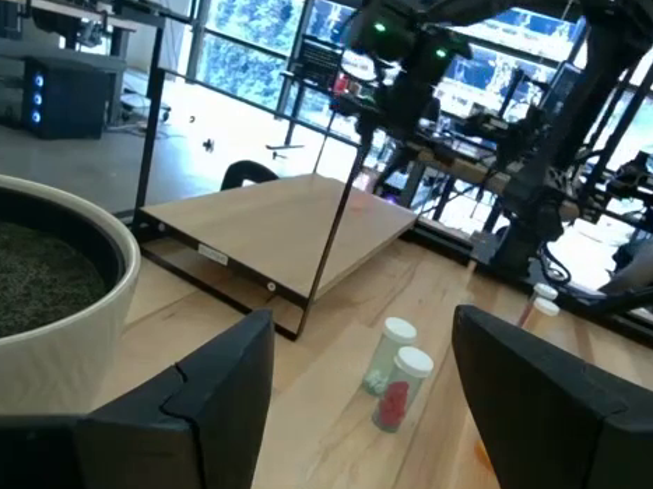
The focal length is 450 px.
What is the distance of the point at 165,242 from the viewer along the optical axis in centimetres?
49.0

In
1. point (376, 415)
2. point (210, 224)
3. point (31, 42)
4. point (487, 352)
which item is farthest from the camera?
point (31, 42)

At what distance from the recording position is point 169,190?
8.906ft

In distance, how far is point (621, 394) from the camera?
0.207ft

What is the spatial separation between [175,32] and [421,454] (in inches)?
175.85

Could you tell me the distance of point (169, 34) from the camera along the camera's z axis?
153.54 inches

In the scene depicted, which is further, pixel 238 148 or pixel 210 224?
pixel 238 148

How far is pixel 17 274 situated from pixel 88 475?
18.0 cm

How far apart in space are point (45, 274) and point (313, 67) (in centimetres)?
379.7

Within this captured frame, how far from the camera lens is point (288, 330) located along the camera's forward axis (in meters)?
0.412

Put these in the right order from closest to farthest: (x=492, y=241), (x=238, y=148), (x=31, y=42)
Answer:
(x=492, y=241) < (x=31, y=42) < (x=238, y=148)

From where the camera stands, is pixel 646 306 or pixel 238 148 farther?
pixel 238 148

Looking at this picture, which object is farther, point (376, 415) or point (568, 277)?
point (568, 277)

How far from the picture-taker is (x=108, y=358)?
165mm

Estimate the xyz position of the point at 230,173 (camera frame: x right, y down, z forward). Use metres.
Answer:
(-0.155, -0.113, 0.728)

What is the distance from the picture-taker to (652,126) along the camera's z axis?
151.44 inches

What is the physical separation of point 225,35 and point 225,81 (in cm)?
40.4

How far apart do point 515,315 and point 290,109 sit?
3888mm

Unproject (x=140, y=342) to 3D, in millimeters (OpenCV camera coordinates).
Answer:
(-142, 75, 341)

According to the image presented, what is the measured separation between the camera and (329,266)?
0.461m

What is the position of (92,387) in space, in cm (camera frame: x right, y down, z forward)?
(-8.4, 5.1, 16.0)

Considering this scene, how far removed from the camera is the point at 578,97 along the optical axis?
633 millimetres

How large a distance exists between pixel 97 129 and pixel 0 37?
0.745m
